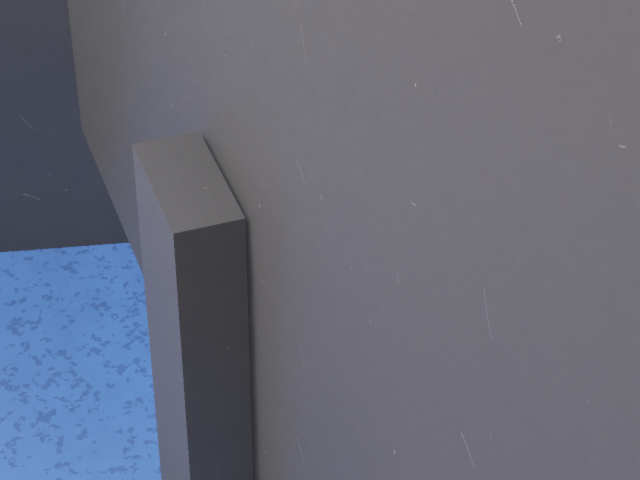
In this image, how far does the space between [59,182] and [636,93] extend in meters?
0.70

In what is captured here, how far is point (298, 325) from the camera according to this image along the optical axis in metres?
0.46

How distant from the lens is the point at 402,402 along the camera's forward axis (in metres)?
0.37

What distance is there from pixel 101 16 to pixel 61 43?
5.85 inches

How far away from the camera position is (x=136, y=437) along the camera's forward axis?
0.79 m

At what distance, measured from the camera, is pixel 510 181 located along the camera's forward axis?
0.28 m

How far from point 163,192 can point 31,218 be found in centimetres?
42.4

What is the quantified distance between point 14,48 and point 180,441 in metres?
0.35

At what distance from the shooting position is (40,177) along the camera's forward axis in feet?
2.91

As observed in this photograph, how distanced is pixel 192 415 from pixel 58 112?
0.37 m

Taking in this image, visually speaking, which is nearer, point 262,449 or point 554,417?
point 554,417

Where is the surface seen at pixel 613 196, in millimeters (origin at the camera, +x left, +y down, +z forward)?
(-49, -7, 241)

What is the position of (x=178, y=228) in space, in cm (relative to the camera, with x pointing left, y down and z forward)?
(4.7, -0.4, 48.5)

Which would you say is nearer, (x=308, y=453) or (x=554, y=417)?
(x=554, y=417)

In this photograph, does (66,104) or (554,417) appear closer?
(554,417)

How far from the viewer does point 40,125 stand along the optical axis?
86.4 centimetres

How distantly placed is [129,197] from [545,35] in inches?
19.30

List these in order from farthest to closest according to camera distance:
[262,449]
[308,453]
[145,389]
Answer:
[145,389]
[262,449]
[308,453]

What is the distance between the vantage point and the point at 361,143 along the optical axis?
14.21 inches

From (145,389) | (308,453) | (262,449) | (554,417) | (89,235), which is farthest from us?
(89,235)

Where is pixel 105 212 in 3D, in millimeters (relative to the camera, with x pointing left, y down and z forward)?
(134, -17, 910)

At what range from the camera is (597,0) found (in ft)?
0.76

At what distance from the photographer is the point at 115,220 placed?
0.92 meters
